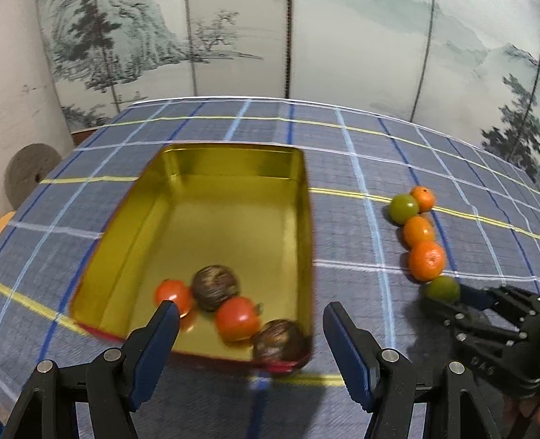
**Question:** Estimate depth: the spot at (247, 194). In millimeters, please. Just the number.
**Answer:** 296

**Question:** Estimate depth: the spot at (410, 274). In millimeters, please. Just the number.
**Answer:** 226

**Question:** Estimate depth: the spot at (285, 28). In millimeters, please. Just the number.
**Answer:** 676

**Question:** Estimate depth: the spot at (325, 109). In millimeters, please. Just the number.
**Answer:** 531

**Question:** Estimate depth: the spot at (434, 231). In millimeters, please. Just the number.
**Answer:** 271

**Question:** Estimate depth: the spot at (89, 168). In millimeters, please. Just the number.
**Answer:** 346

